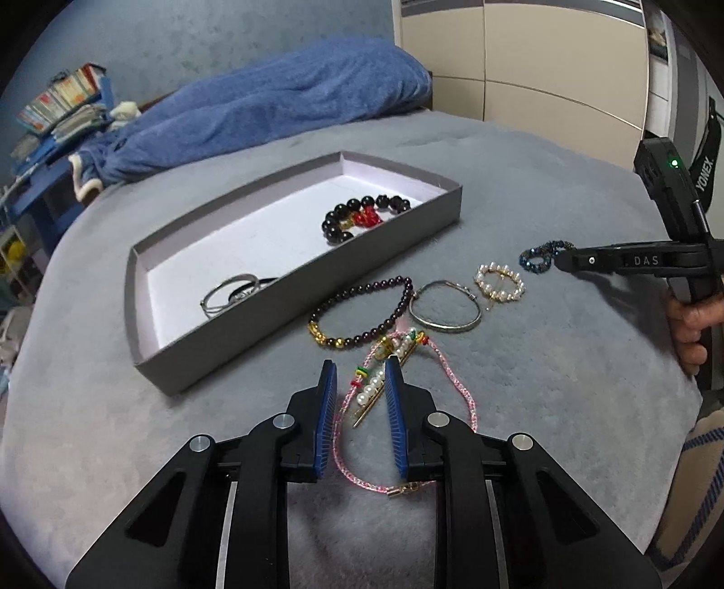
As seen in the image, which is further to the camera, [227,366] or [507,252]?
[507,252]

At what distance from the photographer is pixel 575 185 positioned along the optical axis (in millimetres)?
351

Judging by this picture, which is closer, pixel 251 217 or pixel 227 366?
pixel 227 366

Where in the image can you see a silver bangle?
(446, 306)

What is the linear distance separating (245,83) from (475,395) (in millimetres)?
1230

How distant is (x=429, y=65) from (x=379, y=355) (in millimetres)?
2010

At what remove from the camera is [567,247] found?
0.206 m

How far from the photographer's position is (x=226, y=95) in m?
0.775

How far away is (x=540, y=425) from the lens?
110mm

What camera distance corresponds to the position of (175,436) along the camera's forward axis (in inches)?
4.67

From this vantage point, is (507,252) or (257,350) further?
(507,252)

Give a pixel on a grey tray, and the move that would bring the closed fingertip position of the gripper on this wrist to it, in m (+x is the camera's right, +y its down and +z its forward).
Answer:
(290, 277), offset (-0.041, -0.047, 0.024)

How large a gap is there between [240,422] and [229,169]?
1.828ft

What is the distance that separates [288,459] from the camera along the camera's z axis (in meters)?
0.066

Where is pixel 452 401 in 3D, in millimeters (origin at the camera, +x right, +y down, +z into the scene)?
(46, 52, 129)

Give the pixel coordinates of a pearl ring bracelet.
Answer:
(500, 283)

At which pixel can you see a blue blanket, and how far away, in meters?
(272, 109), 0.753 meters

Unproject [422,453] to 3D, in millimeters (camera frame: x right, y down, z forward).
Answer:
(16, 41, 66)

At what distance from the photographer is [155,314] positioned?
0.190 metres

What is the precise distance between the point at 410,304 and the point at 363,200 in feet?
0.460

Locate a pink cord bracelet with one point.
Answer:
(453, 385)

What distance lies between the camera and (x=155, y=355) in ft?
0.379

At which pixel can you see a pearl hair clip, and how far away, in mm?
(369, 392), 136 mm
